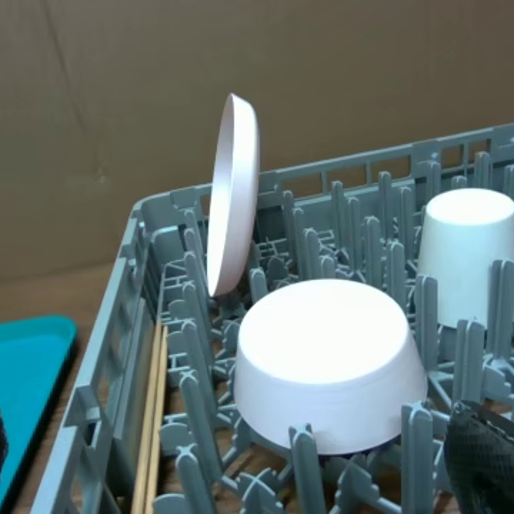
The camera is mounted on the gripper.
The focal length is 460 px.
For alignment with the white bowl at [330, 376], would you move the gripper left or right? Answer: right
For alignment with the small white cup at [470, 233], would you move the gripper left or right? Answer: right
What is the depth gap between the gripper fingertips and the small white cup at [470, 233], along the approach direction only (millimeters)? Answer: 216 mm
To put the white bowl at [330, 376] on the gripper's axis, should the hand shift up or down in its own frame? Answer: down
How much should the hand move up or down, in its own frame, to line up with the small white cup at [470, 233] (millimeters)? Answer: 43 mm down
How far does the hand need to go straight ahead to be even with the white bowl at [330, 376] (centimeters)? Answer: 11.8 cm
